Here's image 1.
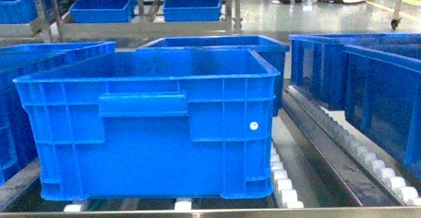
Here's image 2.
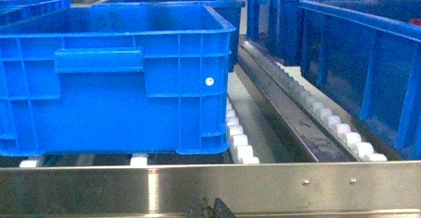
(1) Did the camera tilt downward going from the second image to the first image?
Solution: No
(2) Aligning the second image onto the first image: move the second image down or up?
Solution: Down
